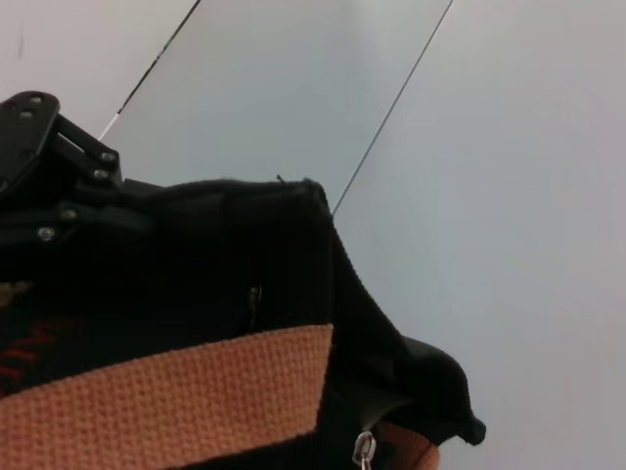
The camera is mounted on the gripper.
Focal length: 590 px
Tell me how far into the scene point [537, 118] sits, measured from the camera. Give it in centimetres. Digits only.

59.2

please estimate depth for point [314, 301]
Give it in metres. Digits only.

0.154

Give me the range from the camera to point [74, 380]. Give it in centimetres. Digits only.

12.2

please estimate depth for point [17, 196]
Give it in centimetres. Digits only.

19.3

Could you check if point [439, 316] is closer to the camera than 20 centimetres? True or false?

False.

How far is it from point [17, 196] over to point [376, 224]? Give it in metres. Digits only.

0.431

